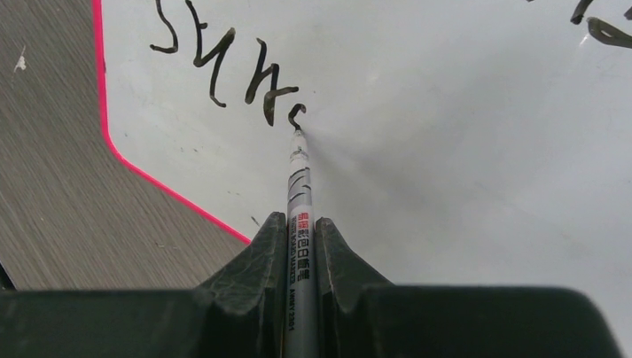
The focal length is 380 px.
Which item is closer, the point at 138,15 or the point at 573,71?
the point at 573,71

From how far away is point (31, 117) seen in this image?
30.5cm

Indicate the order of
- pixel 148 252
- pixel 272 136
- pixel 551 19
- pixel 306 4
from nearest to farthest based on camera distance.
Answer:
pixel 551 19, pixel 306 4, pixel 272 136, pixel 148 252

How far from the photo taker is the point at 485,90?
0.149 m

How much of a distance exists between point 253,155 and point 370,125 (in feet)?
0.249

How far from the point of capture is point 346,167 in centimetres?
19.7

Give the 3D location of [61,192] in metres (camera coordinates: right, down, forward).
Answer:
(-0.204, 0.011, 0.301)

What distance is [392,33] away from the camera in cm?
15.1

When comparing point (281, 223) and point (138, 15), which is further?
point (138, 15)

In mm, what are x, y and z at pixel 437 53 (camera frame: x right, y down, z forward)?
(47, -48, 148)

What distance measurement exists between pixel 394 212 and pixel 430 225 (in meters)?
0.019

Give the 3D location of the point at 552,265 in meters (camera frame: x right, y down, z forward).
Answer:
(0.111, 0.041, 0.180)

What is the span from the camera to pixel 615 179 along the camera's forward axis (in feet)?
0.484

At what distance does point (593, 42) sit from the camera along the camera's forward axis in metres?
0.126

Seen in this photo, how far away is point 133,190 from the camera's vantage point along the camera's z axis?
11.86 inches

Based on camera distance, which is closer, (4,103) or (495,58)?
(495,58)

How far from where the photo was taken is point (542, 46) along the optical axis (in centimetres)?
13.3

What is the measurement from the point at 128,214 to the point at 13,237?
3.77 inches

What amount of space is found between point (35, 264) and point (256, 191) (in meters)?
0.204

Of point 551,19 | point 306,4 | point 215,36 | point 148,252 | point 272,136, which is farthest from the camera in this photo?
point 148,252

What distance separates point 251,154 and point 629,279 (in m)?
0.191

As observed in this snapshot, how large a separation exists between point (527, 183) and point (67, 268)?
32.4 centimetres

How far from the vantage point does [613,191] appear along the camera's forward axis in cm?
15.0
